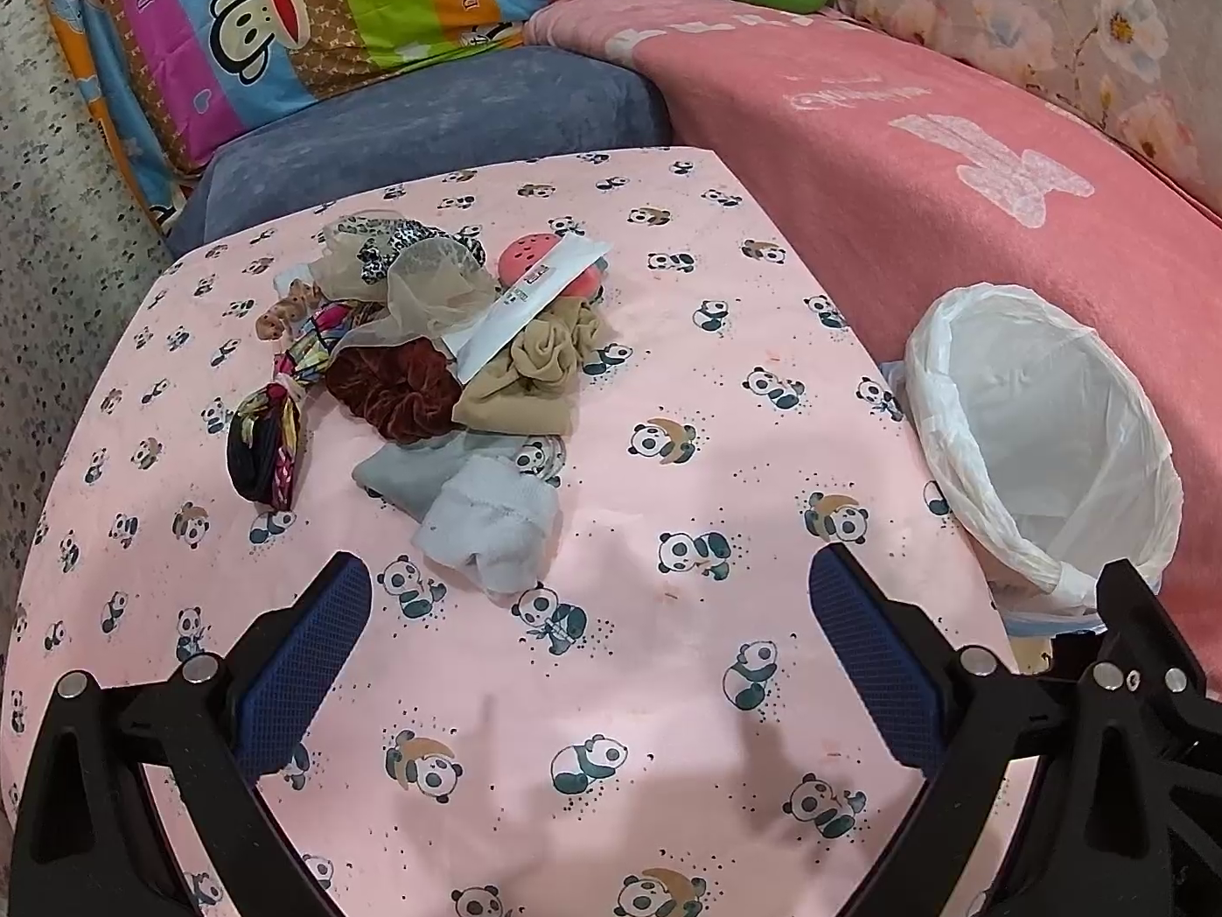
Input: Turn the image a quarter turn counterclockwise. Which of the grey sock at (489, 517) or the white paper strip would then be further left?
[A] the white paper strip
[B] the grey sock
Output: A
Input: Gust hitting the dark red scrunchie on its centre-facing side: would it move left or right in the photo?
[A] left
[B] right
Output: A
